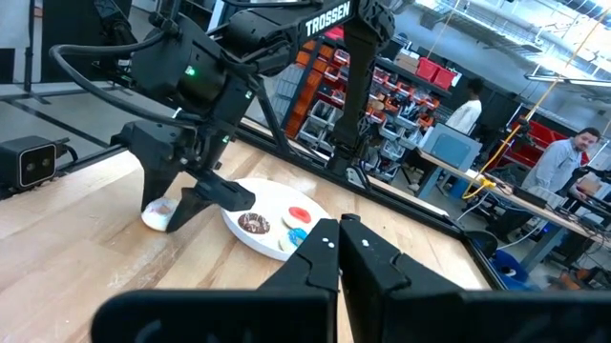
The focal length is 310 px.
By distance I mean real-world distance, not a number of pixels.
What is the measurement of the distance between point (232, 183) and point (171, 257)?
10.6 cm

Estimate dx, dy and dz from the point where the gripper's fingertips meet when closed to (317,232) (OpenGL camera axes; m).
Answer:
(-0.007, 0.001, 0.019)

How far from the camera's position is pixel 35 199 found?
13.14 inches

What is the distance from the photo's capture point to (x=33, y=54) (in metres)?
2.03

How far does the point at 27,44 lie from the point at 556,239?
13.397ft

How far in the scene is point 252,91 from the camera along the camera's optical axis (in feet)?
1.10

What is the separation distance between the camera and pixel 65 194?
0.36m

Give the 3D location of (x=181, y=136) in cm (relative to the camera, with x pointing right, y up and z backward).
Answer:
(-12.9, 3.8, -32.0)

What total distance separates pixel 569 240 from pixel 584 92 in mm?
2372

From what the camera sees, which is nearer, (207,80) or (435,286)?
(435,286)

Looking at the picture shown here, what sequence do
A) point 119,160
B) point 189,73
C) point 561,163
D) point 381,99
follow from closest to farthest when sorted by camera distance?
1. point 189,73
2. point 119,160
3. point 381,99
4. point 561,163

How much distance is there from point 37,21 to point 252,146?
224.1cm

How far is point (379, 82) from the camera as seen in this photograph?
212.8 cm

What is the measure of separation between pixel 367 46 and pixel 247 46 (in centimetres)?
27.6

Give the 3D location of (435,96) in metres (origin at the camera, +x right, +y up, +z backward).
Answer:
(0.888, 0.523, -2.109)

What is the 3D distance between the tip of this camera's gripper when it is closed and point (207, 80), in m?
0.24

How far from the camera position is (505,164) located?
355.9cm

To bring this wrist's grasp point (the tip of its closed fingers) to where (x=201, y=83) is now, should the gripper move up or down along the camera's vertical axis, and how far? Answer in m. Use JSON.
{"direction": "up", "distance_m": 0.104}

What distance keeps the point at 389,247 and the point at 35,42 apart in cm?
280.3

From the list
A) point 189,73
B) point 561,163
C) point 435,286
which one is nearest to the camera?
point 435,286

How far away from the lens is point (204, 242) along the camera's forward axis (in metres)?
0.39

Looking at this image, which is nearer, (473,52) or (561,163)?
(561,163)

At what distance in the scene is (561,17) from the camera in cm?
385.8

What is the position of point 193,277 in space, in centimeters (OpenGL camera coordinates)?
(-12.1, -11.3, -33.1)

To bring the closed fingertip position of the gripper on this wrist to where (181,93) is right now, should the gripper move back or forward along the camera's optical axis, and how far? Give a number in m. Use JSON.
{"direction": "forward", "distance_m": 0.182}

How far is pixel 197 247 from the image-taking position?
1.226ft

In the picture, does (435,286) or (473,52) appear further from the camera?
(473,52)
